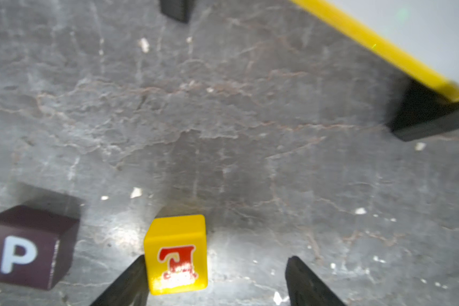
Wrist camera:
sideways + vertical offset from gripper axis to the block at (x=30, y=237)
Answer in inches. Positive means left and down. 3.4, -0.9
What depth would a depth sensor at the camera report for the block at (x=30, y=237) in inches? 3.2
